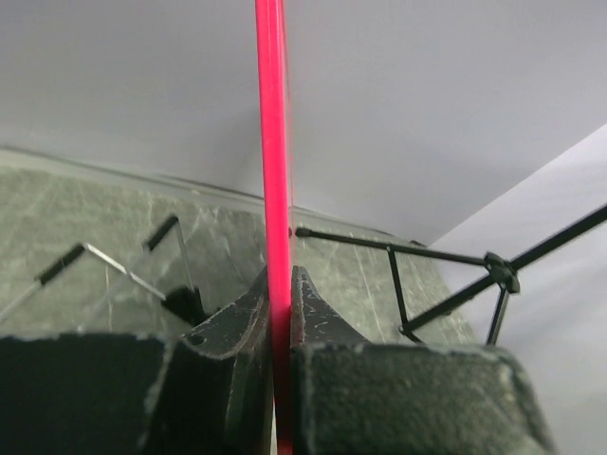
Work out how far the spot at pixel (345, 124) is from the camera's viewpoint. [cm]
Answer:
55.9 cm.
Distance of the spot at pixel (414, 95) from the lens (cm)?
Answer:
55.4 cm.
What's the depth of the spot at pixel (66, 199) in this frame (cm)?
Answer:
40.6 cm.
